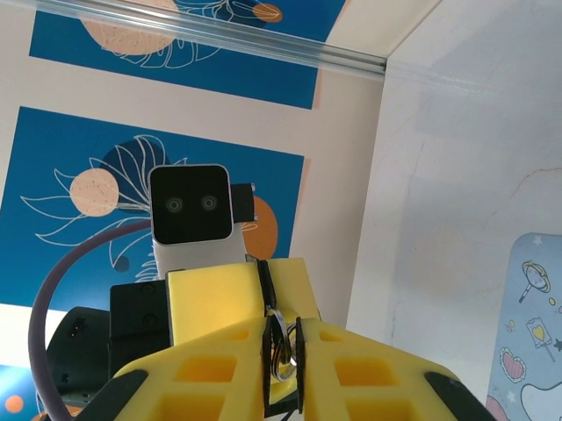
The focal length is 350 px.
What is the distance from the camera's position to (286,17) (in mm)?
687

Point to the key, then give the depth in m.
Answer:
(282,355), 0.102 m

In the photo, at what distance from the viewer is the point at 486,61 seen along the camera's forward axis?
1.281 feet

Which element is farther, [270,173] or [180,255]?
[270,173]

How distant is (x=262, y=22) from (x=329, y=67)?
18.1cm

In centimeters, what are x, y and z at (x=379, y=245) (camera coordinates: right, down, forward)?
(17.7, 6.1, 60.7)

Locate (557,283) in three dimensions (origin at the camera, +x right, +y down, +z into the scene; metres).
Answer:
(0.147, 0.039, 0.180)

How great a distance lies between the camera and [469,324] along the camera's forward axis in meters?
0.349

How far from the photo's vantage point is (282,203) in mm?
773

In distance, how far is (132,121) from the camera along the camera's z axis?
0.747 meters

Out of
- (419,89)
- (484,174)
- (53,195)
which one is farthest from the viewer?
(53,195)

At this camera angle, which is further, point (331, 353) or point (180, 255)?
point (180, 255)

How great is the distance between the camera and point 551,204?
0.278 meters

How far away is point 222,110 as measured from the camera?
0.765 meters

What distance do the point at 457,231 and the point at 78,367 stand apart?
382 mm

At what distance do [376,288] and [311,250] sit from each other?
21.5 centimetres

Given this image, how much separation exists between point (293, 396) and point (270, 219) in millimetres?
640

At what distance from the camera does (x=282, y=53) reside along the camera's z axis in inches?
30.34
